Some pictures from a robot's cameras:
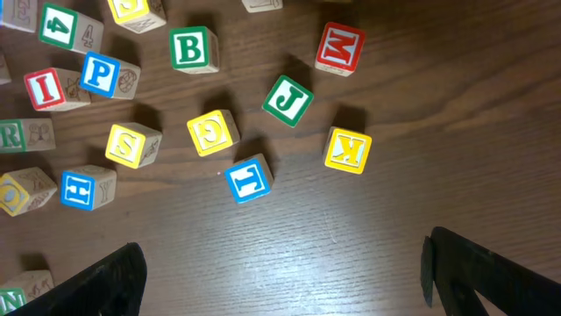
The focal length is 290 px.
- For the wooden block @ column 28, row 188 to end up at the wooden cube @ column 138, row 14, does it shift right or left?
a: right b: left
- a: right
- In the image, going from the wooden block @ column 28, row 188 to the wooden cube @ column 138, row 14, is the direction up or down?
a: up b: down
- a: up
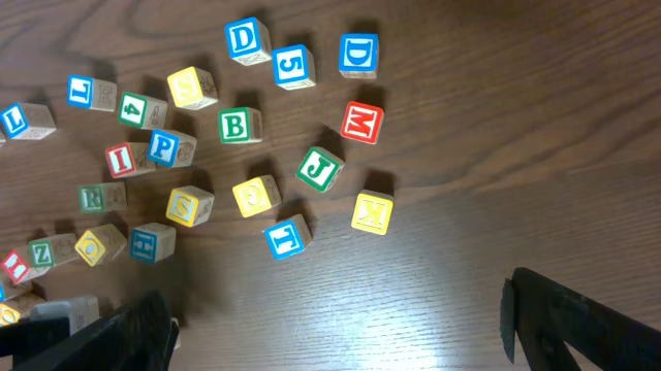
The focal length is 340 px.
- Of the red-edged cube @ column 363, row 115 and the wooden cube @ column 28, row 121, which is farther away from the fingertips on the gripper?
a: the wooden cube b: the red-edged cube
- a: the wooden cube
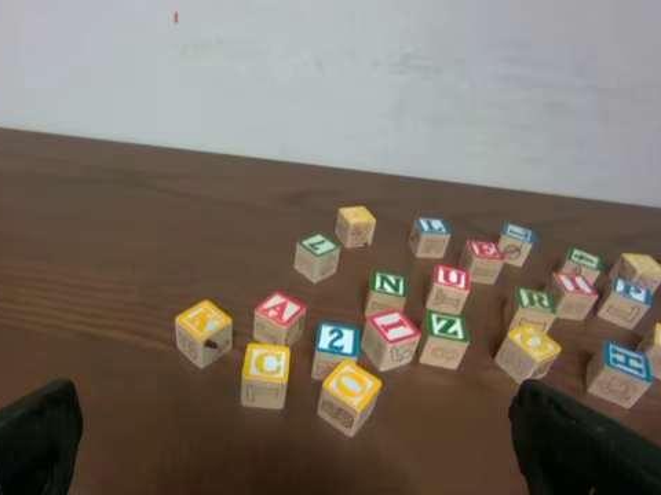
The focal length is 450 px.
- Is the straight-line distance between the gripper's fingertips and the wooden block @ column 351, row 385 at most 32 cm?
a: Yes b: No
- a: Yes
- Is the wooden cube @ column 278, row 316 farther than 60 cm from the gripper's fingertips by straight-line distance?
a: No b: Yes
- a: No
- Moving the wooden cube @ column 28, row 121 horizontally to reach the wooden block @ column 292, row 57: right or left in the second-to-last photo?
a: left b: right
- b: right
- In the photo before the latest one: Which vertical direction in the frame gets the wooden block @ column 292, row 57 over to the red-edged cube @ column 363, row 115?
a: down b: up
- a: down
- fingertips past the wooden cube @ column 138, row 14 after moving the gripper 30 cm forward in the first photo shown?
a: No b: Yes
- b: Yes
